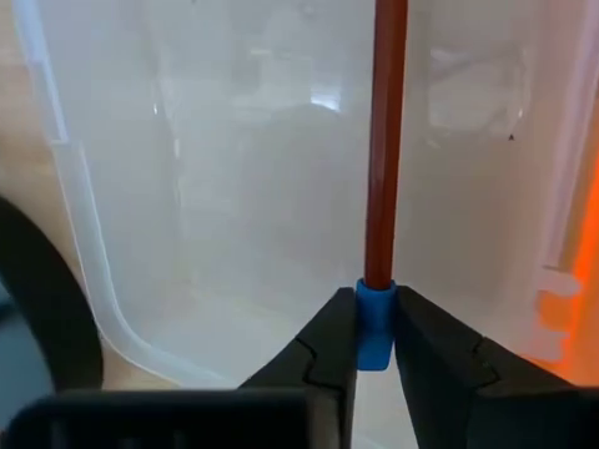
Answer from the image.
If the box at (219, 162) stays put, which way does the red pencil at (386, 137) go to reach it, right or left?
left
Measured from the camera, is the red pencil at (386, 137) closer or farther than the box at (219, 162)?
closer
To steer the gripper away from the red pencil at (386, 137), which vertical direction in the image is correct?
down
